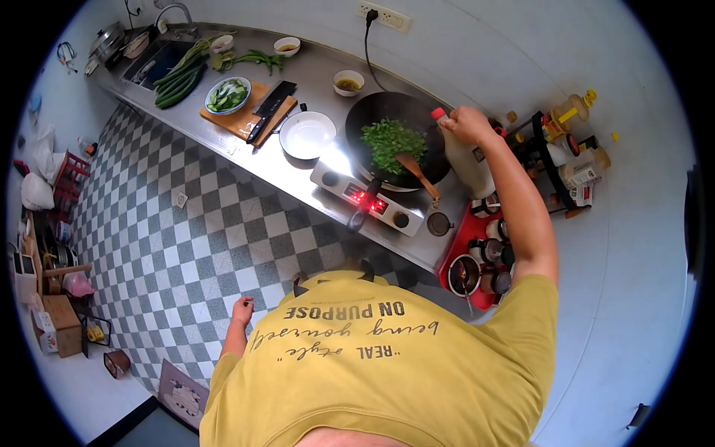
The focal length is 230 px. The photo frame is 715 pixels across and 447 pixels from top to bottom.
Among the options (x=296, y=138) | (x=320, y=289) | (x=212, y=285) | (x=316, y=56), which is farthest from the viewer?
(x=212, y=285)

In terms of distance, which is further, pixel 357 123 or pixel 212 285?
pixel 212 285

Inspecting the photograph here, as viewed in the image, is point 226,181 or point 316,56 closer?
point 316,56

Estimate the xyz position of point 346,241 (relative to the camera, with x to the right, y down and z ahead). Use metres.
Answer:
(-0.051, 0.105, 1.401)

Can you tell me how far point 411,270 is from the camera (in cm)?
136.7

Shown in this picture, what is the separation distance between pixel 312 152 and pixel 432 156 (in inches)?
14.43

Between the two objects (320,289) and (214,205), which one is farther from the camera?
(214,205)

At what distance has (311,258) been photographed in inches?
53.82

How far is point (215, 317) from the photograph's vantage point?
4.047 ft

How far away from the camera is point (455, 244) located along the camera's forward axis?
2.258ft

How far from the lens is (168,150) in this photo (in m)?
1.340

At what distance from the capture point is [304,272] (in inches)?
53.35

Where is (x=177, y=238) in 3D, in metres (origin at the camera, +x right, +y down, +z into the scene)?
(-1.225, 0.104, 1.240)

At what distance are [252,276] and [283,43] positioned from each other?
4.207ft

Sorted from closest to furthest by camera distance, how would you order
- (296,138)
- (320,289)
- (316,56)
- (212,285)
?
(320,289) → (296,138) → (316,56) → (212,285)

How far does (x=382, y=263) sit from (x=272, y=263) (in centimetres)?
67.2

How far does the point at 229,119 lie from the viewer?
0.653 m

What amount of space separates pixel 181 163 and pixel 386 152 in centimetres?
156.0

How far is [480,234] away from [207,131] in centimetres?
104.3

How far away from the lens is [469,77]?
59.1cm

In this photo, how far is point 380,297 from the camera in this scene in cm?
30.7

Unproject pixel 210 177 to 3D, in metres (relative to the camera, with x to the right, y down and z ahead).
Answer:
(-0.999, -0.324, 1.347)

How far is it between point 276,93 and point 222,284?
118.7 cm
